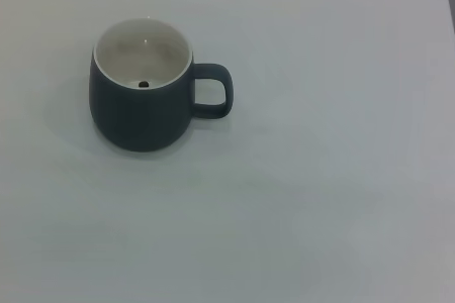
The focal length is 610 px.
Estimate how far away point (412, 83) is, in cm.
60.3
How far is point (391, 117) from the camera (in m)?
0.583
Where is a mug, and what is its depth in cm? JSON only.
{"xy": [145, 73], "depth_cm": 57.6}
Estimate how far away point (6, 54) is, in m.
0.612
